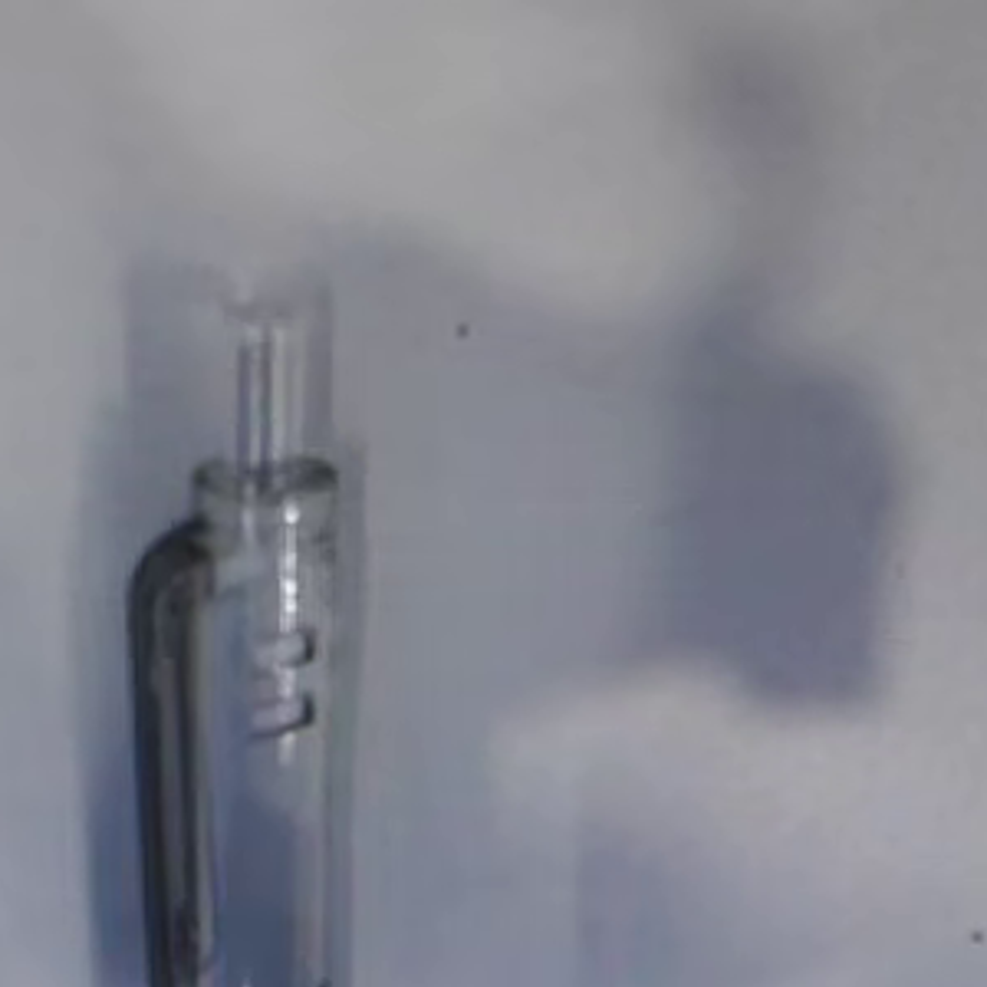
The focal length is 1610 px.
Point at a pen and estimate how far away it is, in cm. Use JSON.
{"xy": [231, 610], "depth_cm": 11.8}
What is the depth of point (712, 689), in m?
0.127
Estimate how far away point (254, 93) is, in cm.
11.4
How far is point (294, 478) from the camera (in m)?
0.117
